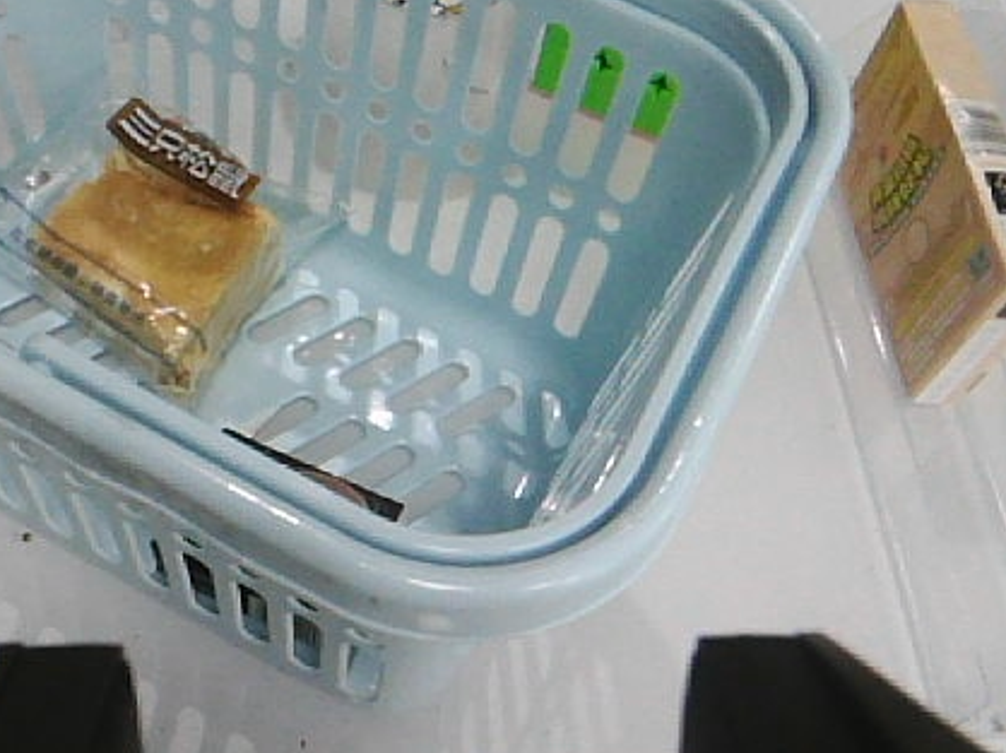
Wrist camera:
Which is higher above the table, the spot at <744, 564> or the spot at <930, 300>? the spot at <930, 300>
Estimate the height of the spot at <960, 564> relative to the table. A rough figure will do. 0 centimeters
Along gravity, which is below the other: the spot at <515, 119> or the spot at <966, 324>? the spot at <966, 324>
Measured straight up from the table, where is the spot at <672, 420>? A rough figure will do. 19 centimeters
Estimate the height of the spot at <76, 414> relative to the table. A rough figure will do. 19 centimeters
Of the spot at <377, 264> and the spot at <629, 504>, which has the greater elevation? the spot at <629, 504>
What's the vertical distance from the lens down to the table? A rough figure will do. 41 centimeters
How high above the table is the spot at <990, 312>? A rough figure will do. 7 centimeters
